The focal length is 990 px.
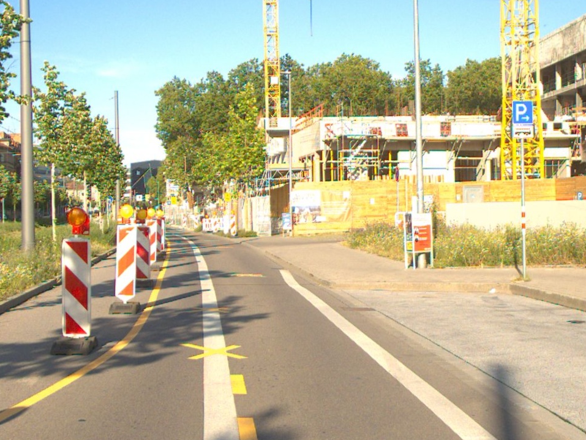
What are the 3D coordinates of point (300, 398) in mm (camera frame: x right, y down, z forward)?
(64, 1401, 8194)

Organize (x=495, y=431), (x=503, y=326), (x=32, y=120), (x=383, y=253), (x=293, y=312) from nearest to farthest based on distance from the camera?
(x=495, y=431) < (x=503, y=326) < (x=293, y=312) < (x=32, y=120) < (x=383, y=253)

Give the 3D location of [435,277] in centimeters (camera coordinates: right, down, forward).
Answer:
(283, 109, 1963)

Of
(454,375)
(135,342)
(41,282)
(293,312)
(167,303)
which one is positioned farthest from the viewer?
(41,282)

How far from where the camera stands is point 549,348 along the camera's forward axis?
1078 centimetres

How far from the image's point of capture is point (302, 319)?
14.0 m

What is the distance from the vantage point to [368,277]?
2049 centimetres

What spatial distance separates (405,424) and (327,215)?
47048 millimetres

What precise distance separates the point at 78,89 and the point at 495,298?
67.2ft

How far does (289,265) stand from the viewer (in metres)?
28.1

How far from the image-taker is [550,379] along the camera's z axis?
9048 millimetres

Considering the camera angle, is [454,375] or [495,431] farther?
[454,375]

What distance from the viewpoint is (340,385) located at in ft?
28.9

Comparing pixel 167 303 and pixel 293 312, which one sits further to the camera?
pixel 167 303

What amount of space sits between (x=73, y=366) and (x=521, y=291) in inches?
385

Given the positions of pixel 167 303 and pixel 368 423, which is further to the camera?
pixel 167 303

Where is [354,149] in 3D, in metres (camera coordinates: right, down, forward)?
(4.50, -4.92, 71.87)

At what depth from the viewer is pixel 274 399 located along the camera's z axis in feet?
26.8

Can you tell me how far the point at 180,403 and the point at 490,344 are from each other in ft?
15.1

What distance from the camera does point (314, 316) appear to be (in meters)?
14.5

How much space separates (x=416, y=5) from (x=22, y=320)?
13.3 metres

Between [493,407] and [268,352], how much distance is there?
3529 mm

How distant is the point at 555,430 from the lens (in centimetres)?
711
